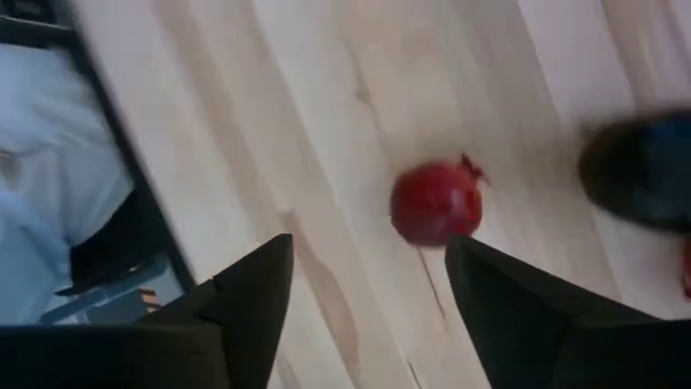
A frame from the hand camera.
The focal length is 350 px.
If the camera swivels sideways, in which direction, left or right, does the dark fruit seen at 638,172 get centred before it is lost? Right.
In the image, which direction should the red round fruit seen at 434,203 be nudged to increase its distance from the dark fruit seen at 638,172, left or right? Left.
